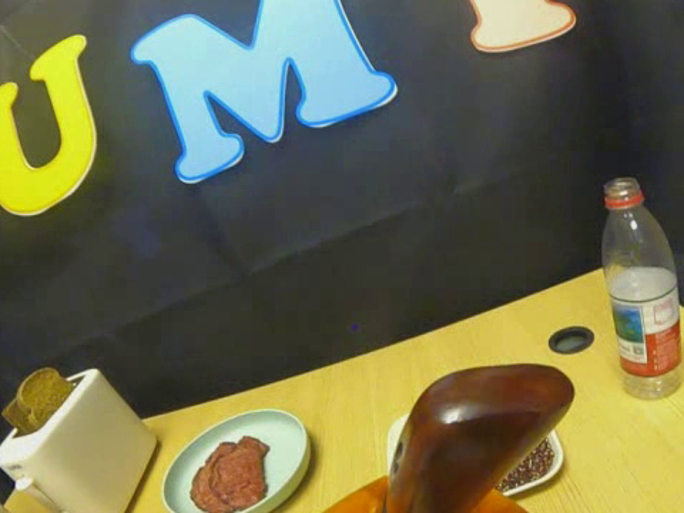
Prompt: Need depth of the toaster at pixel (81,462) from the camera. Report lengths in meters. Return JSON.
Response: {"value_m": 0.46}

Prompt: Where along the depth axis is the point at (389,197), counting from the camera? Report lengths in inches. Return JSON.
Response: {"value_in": 26}

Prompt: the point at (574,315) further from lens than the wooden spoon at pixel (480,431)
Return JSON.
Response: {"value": true}

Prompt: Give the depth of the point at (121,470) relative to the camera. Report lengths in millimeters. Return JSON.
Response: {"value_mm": 514}

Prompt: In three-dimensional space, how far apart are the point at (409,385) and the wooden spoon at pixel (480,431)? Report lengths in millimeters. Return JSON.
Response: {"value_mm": 486}

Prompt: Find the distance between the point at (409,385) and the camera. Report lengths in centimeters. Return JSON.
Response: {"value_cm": 53}

